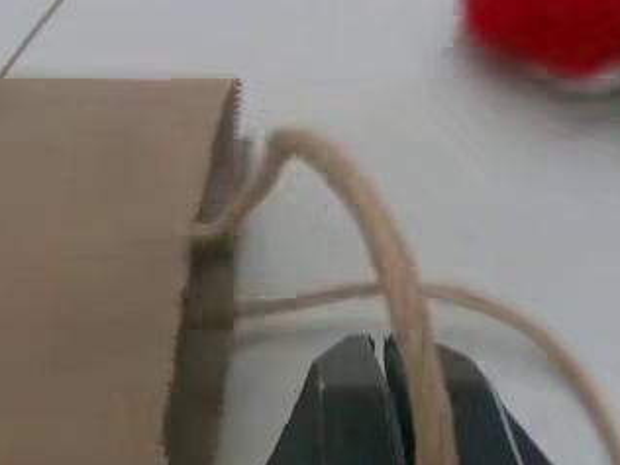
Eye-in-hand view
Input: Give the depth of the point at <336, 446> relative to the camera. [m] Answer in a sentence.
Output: The depth of the point at <336, 446> is 0.066 m.
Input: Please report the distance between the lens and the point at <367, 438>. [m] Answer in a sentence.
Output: The point at <367, 438> has a depth from the camera of 0.067 m.
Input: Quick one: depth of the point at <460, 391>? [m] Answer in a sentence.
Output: The point at <460, 391> lies at roughly 0.074 m from the camera.
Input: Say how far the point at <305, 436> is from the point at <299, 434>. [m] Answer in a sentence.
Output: The point at <305, 436> and the point at <299, 434> sit about 0.001 m from each other.
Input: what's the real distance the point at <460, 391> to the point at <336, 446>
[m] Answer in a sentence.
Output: In the real scene, the point at <460, 391> and the point at <336, 446> are separated by 0.015 m, point to point.
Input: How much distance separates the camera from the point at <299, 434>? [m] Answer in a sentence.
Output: From the look of it, the point at <299, 434> is 0.071 m from the camera.
